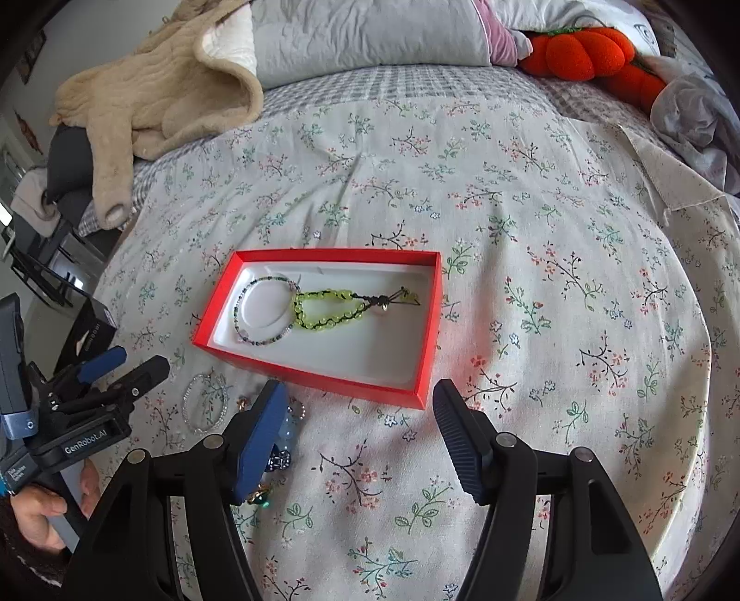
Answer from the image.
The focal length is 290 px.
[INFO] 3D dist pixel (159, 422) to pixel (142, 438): 0.036 m
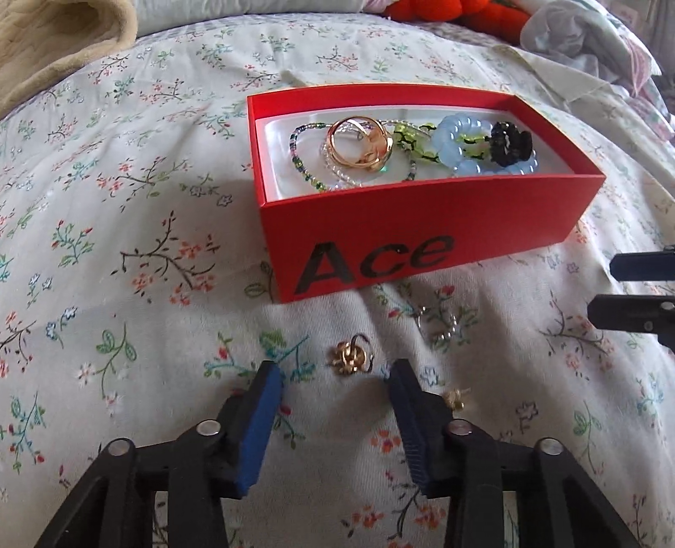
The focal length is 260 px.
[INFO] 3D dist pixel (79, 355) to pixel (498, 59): 0.664 m
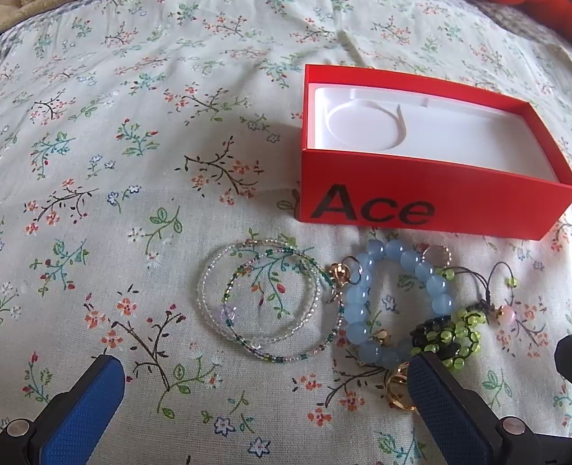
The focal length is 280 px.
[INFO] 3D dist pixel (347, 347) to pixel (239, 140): 0.158 m
